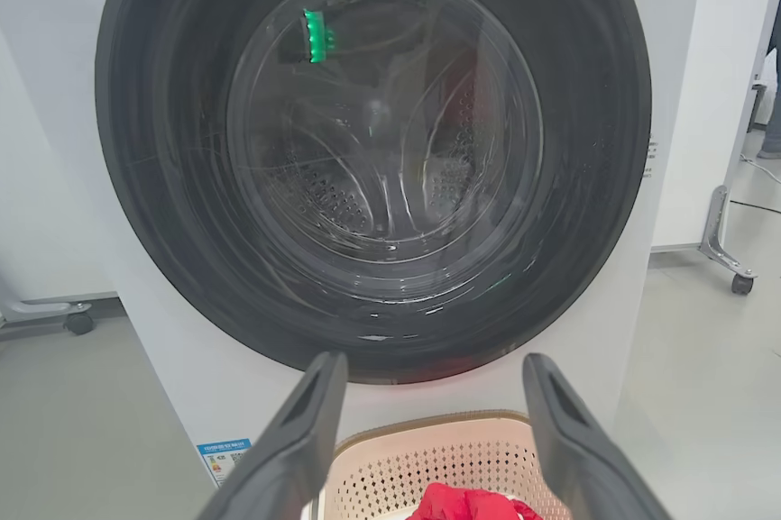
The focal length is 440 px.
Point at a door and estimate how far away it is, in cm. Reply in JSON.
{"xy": [371, 175], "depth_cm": 45.9}
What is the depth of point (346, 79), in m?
0.40
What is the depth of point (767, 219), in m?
1.50
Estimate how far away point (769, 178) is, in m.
1.95
